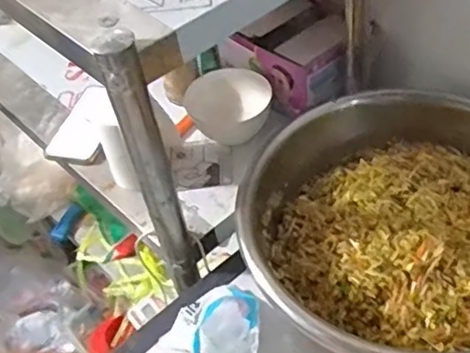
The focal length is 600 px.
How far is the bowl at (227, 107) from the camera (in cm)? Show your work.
Edges: (183, 104), (271, 104)
Physical size ≈ 13.0 cm
Size in the image = 271 - 183 = 88 px
Depth = focal length * physical size / size in the image = 600 * 13.0 / 88 = 88.6 cm
